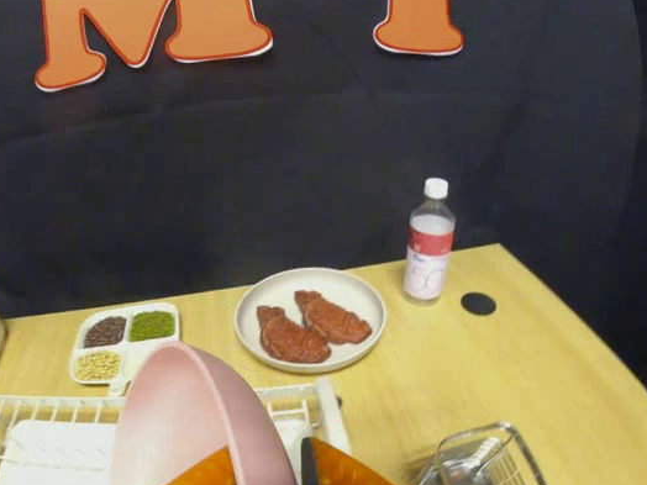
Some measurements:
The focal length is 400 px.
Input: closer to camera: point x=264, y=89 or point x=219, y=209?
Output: point x=264, y=89
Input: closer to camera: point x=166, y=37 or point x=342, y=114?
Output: point x=166, y=37
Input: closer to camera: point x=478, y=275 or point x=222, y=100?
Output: point x=222, y=100
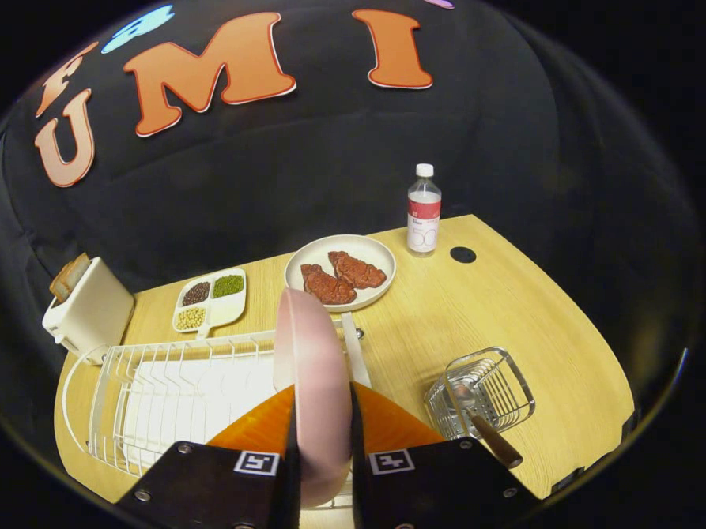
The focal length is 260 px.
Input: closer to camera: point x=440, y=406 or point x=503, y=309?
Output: point x=440, y=406
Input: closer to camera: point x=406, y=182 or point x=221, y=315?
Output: point x=221, y=315
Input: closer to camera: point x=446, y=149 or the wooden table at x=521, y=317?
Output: wooden table at x=521, y=317
